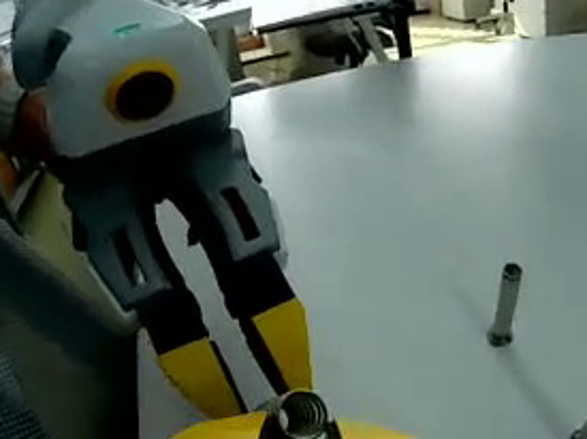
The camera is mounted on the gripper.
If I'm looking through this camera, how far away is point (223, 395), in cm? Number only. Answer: 15
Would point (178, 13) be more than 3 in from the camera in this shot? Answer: yes
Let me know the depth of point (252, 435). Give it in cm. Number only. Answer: 10
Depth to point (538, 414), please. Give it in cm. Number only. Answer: 21
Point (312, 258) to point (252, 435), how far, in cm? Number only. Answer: 27
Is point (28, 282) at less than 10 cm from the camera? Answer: no
